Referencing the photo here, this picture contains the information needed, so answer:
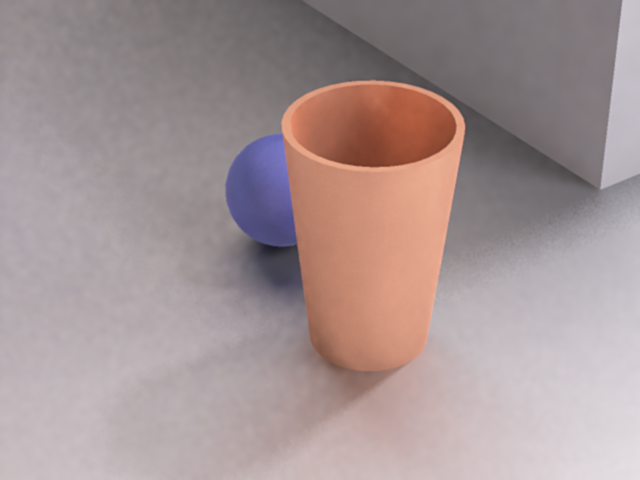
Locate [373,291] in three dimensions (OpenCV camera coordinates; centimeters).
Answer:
(2.0, 1.9, 58.0)

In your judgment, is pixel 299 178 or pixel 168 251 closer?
pixel 299 178

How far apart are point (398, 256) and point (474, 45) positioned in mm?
217

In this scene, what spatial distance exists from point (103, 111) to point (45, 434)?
239 millimetres

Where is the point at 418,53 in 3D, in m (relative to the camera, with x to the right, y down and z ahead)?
(0.050, -0.094, 0.800)

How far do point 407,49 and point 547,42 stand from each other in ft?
0.365

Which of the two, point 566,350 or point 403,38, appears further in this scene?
point 403,38

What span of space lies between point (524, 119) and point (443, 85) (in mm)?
61

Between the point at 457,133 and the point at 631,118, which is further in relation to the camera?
the point at 631,118

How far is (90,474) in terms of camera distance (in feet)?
1.830

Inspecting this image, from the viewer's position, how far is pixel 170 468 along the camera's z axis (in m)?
0.561

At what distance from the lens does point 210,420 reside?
582 mm

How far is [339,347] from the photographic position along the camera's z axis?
602 mm

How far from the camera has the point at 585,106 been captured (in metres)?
0.705

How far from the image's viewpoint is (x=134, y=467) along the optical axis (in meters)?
0.561

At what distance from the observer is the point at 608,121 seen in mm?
695

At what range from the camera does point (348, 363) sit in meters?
0.606
